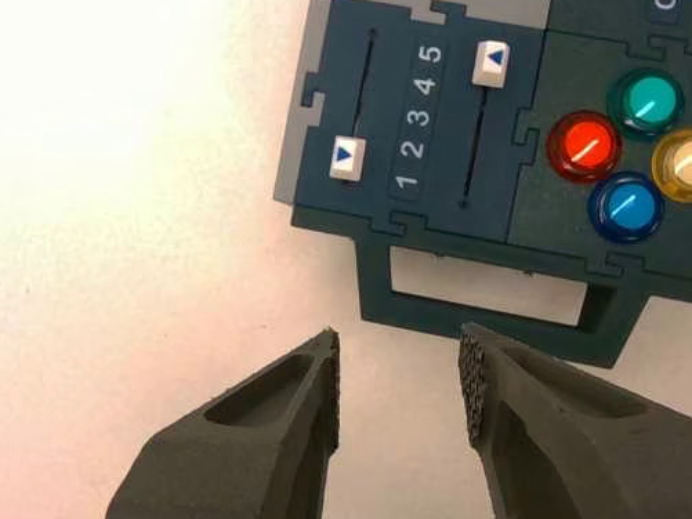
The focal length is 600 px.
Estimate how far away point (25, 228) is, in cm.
38.9
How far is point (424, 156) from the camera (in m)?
0.280
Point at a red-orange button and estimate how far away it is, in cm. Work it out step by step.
Position in the image: (584, 148)
Edges: (547, 146), (620, 146)
Size in the image = 620 - 547 = 73 px
True size ~ 3.2 cm
Distance = focal length * true size / size in the image = 600 * 3.2 / 73 = 26.3 cm
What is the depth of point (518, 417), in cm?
10.5
